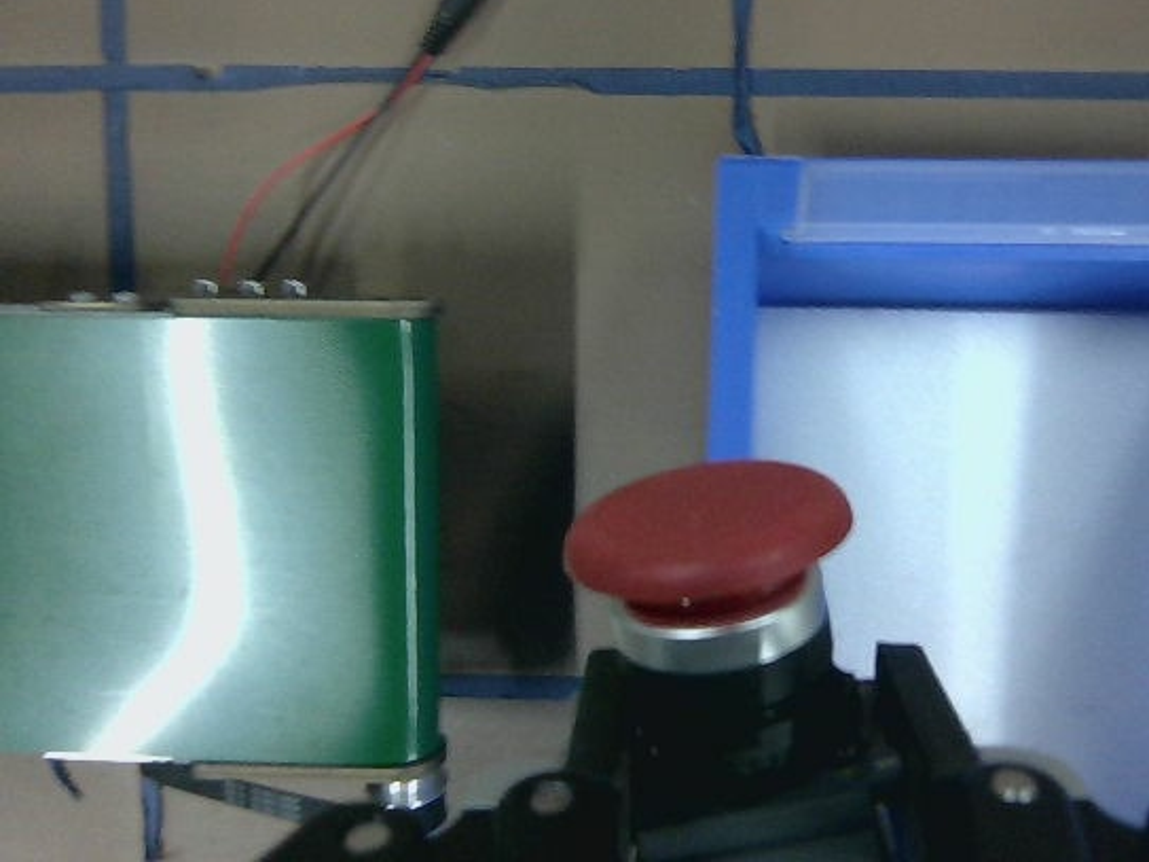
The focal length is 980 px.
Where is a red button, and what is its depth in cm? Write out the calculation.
Location: (712, 539)
Edges: (565, 556), (849, 527)
Apparent size = √((849 - 565)² + (556 - 527)²) = 285 px
Physical size ≈ 4.2 cm
Distance = focal length × physical size / apparent size = 980 × 4.2 / 285 = 14.4 cm
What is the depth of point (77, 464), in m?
0.320
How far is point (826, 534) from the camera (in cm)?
14.2
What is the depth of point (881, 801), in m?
0.132
